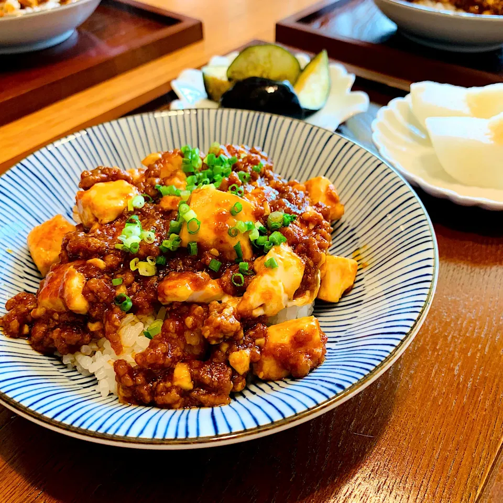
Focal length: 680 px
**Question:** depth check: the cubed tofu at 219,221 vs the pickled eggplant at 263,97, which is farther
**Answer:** The pickled eggplant, by depth.

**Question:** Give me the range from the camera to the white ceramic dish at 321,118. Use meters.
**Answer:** It's 0.441 m away.

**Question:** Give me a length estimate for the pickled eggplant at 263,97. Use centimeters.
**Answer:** Best guess, 4.8 cm.

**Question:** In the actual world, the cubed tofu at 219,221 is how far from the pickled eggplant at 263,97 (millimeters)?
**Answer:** roughly 141 mm

